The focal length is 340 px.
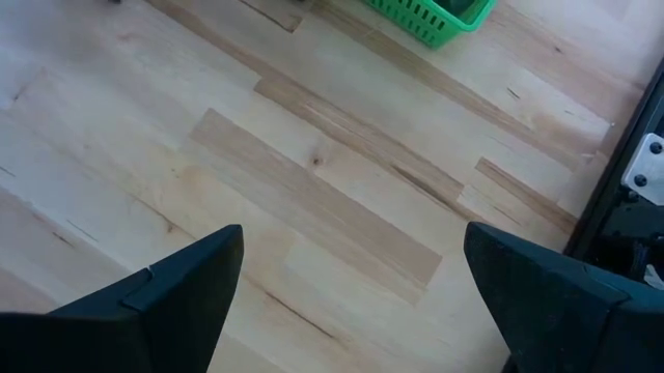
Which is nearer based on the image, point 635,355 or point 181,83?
point 635,355

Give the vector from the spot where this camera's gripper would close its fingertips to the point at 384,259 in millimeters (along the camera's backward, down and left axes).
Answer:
(-153, 38, -31)

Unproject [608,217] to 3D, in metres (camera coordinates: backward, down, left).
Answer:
(-0.243, 0.022, -0.202)

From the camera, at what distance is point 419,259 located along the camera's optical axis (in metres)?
0.264

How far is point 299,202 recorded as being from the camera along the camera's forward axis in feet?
0.860

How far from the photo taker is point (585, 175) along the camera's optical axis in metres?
0.281

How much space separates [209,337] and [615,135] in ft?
1.155

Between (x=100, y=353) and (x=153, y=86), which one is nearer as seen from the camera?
(x=100, y=353)

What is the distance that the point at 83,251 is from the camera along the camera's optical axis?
0.809 ft

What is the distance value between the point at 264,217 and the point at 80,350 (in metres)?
0.215

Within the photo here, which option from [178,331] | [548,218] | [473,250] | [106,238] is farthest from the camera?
[548,218]

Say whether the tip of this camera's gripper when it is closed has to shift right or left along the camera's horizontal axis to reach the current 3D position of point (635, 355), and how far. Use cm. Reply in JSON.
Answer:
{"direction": "right", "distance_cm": 4.4}

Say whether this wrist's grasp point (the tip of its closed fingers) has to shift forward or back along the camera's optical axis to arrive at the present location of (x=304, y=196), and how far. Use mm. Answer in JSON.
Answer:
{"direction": "forward", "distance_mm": 154}

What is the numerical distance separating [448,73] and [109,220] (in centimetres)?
29.2

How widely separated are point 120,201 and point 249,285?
0.379ft

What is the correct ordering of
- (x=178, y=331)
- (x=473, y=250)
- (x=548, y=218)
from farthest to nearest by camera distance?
1. (x=548, y=218)
2. (x=473, y=250)
3. (x=178, y=331)

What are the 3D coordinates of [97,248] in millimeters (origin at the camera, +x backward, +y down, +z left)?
(-248, 45, 172)

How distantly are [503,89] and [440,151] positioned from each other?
80mm

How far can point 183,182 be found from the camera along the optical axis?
25.7 centimetres

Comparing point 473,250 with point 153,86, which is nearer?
point 473,250

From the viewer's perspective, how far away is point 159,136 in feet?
0.853

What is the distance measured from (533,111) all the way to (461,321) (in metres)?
0.185

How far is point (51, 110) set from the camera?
0.840ft

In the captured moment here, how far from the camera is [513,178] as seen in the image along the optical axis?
0.277 metres

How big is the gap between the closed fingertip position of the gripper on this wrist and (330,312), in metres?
0.165

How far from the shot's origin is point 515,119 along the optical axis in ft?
0.928

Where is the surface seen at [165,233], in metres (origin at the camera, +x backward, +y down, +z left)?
(-0.252, 0.035, 0.123)
